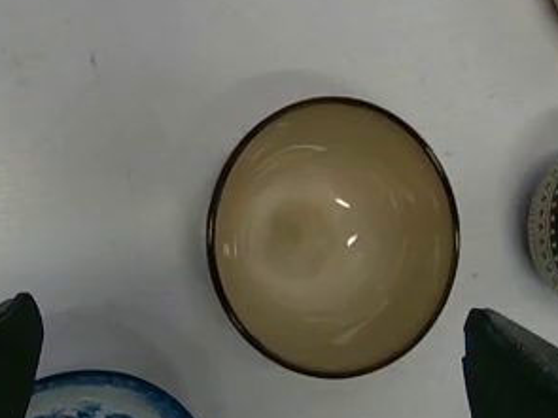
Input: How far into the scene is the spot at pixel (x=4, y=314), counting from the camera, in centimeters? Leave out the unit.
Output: 13.3
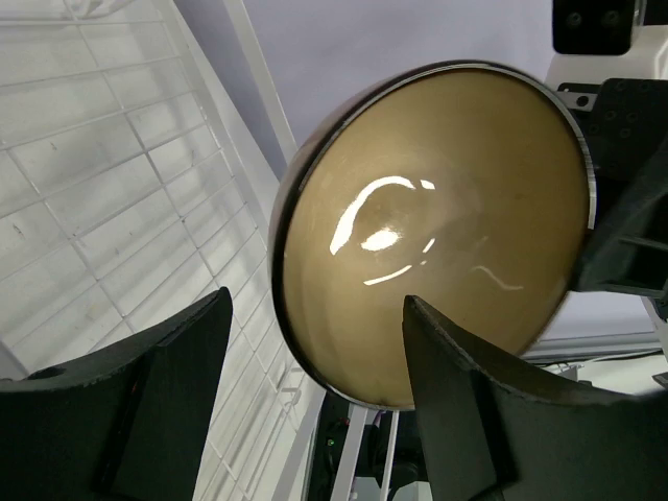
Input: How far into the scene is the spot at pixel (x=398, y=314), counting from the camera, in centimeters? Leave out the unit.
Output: 17.4
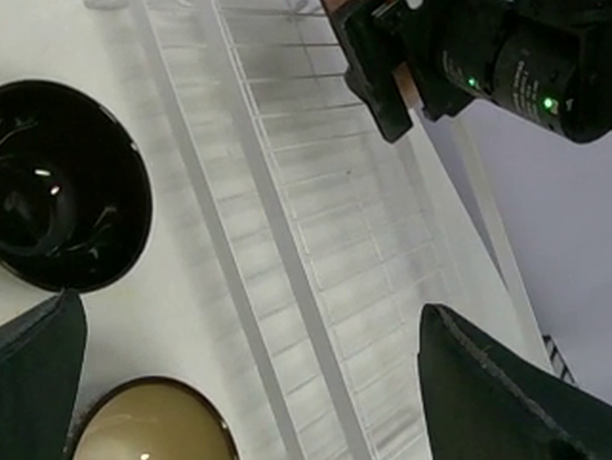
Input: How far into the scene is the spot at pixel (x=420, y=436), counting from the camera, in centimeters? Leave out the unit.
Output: 65.1
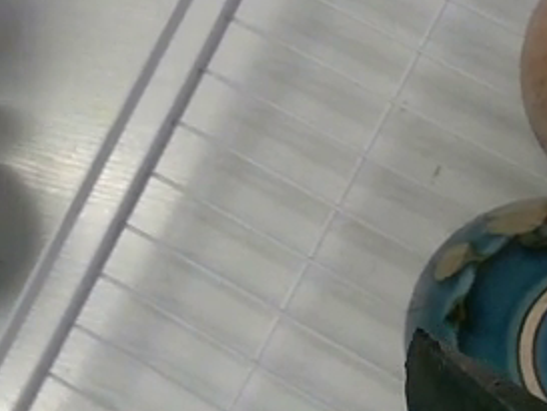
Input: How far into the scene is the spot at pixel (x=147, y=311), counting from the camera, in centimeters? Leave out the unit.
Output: 39.7
